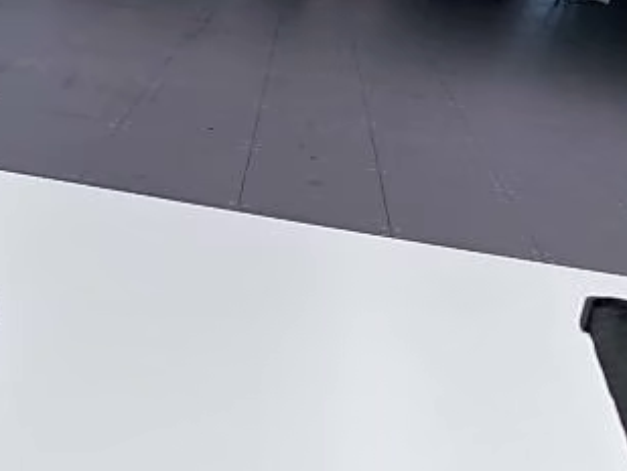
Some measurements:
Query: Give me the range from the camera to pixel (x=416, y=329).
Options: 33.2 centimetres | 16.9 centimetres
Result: 33.2 centimetres
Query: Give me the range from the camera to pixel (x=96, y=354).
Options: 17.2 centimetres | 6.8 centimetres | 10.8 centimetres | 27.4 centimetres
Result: 27.4 centimetres
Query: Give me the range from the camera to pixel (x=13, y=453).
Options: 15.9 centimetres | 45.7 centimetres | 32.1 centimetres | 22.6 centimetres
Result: 22.6 centimetres
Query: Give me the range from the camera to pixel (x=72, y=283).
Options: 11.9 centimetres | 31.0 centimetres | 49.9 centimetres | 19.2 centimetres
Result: 31.0 centimetres
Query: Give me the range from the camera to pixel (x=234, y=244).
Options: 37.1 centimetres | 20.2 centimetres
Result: 37.1 centimetres
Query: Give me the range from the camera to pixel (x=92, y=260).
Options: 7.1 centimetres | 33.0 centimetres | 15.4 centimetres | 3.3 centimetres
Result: 33.0 centimetres
